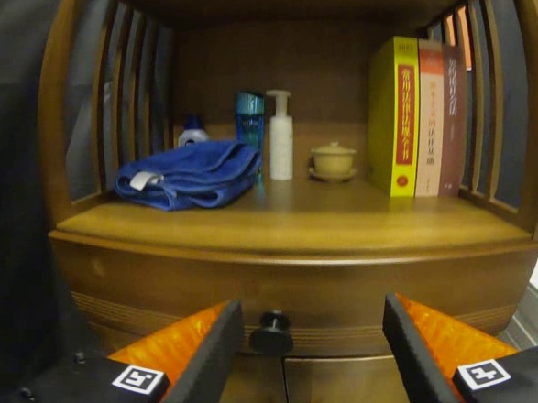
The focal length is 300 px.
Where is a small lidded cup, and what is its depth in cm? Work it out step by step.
Location: (333, 159)
Opposite edges: (308, 162), (355, 162)
Span in the image = 355 - 308 = 47 px
True span ≈ 8.9 cm
Depth = focal length · true span / span in the image = 300 · 8.9 / 47 = 56.8 cm
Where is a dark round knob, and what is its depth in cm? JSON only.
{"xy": [271, 332], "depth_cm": 25.4}
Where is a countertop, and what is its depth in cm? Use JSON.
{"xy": [306, 223], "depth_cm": 33.6}
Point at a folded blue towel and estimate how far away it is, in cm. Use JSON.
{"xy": [189, 173], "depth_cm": 38.3}
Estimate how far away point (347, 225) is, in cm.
33.0
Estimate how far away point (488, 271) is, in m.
0.27
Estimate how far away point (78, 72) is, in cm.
76.1
